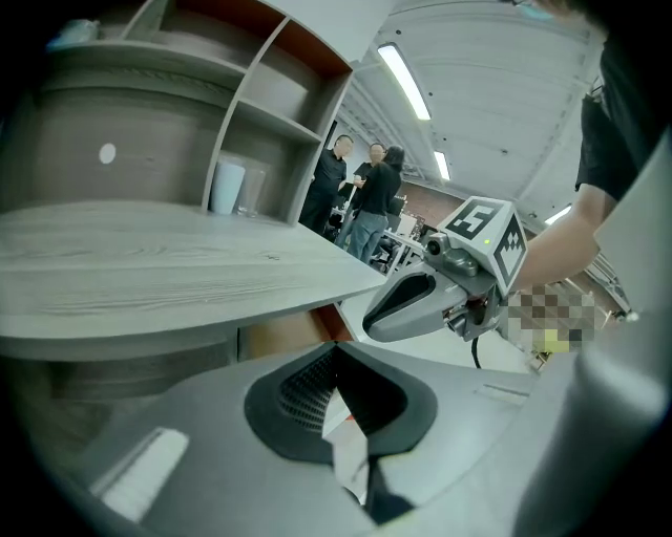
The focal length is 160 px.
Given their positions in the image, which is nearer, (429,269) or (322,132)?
(429,269)

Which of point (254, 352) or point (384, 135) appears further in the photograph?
point (384, 135)

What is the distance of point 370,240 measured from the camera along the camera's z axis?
5.244ft

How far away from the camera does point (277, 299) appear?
0.520ft

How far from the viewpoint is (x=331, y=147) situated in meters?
3.267

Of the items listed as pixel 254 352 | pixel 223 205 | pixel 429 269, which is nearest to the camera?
pixel 429 269

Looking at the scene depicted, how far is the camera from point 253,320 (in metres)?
0.127

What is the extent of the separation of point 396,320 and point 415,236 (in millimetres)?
2451

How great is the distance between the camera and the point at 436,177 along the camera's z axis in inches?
150.13

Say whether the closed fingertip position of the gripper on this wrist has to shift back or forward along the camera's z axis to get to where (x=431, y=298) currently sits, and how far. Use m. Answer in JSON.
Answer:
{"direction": "forward", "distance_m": 0.026}

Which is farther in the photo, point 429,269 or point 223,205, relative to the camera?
point 223,205

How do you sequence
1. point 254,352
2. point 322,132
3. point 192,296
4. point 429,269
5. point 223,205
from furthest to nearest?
point 322,132
point 223,205
point 254,352
point 429,269
point 192,296

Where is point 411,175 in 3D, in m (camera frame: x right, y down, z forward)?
(2.407, -2.808, 4.351)

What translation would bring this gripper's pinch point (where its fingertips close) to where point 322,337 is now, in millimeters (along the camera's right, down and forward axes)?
(-33, 97, 200)

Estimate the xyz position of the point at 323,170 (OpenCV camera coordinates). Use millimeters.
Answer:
(-120, -1040, 1601)

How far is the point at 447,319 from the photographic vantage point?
123mm

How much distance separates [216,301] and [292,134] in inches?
19.34

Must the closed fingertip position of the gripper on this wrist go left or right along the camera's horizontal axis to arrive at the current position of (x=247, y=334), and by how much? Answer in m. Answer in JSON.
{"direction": "left", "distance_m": 0.125}

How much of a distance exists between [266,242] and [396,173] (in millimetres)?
1481

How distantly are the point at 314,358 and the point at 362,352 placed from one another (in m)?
0.029

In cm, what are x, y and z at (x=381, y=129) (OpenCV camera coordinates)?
(108.6, -313.4, 294.4)

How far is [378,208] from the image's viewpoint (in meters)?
1.419

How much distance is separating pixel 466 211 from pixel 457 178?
509.6 cm

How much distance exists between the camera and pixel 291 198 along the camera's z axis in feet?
1.627

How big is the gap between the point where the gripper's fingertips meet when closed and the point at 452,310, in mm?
99

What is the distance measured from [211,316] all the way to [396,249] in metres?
3.148

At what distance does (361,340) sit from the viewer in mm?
1143
